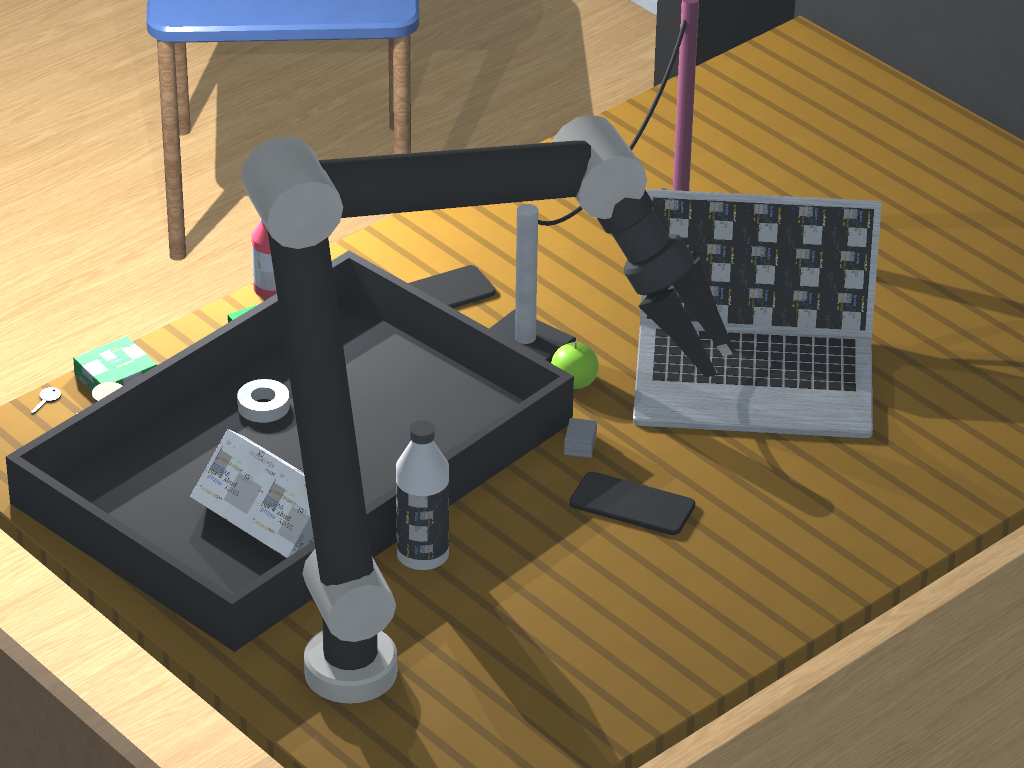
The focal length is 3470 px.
Prompt: What's the distance to the surface at (361, 55) from the camera position? Use centimeters. A rough figure will do. Say it as you would aloud.
Response: Six hundred thirty-five centimetres.

Prompt: What's the distance to the block at (580, 437) from the camera position? Use centimeters. A rough figure will do. Say it as you would aloud.
Response: Four hundred thirty-eight centimetres.

Prompt: What's the distance to the bottle at (422, 501) from the camera position? Use centimeters. A rough figure will do. Say it as you would aloud.
Response: Four hundred fourteen centimetres.

Prompt: What's the distance to the phone at (632, 503) from the camera position? Use centimeters. A rough figure will do. Say it as you would aloud.
Response: Four hundred thirty centimetres.

Prompt: What's the distance to the surface at (431, 199) from the camera position? Use centimeters. A rough figure will do. Say it as you would aloud.
Response: Three hundred seventy-one centimetres.

Prompt: What's the distance to the surface at (202, 454) from the camera position? Use centimeters. A rough figure will do. Say it as you would aloud.
Response: Four hundred thirty-eight centimetres.

Prompt: Please give distance of the phone at (632, 503) from the surface at (361, 55). Use centimeters. A rough figure will do. Say it as you would aloud.
Response: Two hundred twenty-two centimetres.

Prompt: Can you tell how far the laptop at (772, 317) is from the camera? Use centimeters. A rough figure will do. Say it as you would aloud.
Response: Four hundred fifty-seven centimetres.

